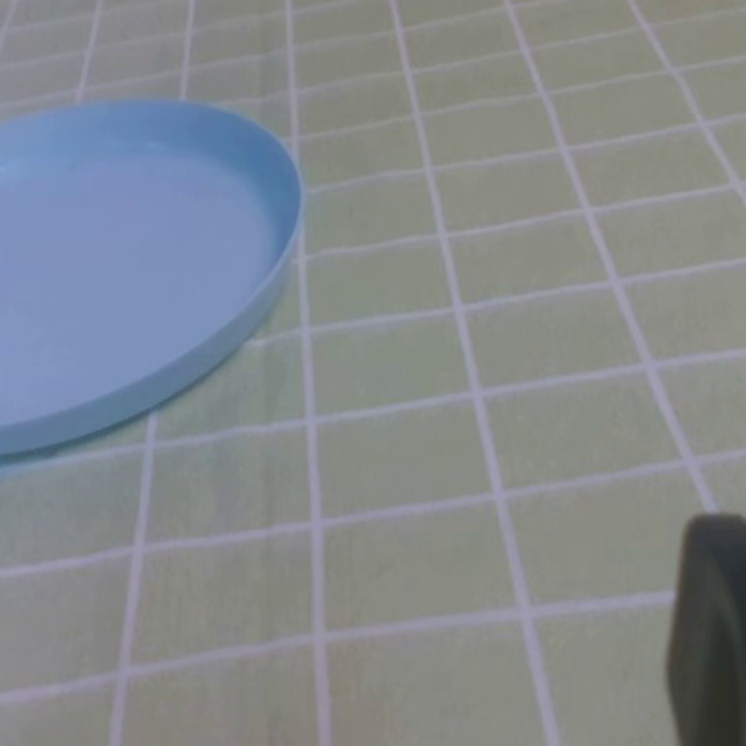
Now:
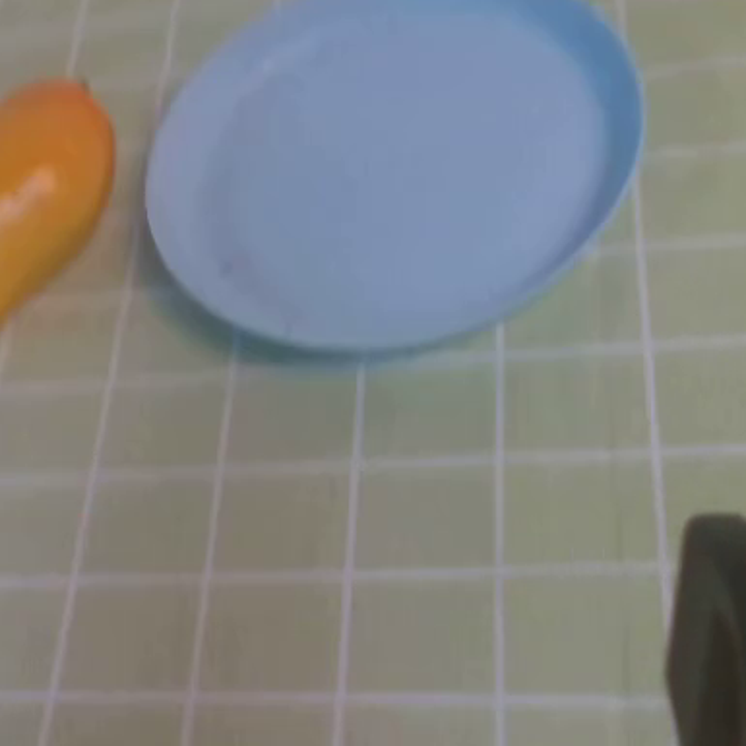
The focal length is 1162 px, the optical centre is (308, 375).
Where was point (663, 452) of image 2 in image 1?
[325, 523]
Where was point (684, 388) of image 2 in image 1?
[349, 457]
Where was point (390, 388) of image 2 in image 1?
[19, 491]
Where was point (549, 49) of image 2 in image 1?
[221, 178]
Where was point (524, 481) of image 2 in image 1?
[164, 571]
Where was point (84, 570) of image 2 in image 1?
out of view
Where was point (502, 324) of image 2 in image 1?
[154, 416]
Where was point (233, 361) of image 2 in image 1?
out of view
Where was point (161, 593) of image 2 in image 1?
out of view
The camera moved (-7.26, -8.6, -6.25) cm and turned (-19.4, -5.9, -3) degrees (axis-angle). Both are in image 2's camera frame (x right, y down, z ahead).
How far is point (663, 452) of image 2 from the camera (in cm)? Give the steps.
Same point in image 1: (325, 523)
Lens distortion: small
Corrected for the turn = (325, 523) rotated by (19.4, 5.9, 3) degrees = (450, 128)
Shift in y = 128 - 452 = -324 px
Pixels from centre = 128 - 375 = -247 px
Depth = (focal length * move down - pixels from centre * move ahead) / shift = (1162 * (-8.6) - (-247) * (-6.25)) / (-324) = (-9993.2 - 1543.75) / (-324) = -11536.95 / (-324) = 35.6 cm
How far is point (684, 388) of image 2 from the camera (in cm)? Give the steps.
Same point in image 1: (349, 457)
Lens distortion: small
Corrected for the turn = (349, 457) rotated by (19.4, 5.9, 3) degrees = (480, 60)
Shift in y = 60 - 388 = -328 px
Pixels from centre = 60 - 375 = -315 px
Depth = (focal length * move down - pixels from centre * move ahead) / shift = (1162 * (-8.6) - (-315) * (-6.25)) / (-328) = (-9993.2 - 1968.75) / (-328) = -11961.95 / (-328) = 36.5 cm
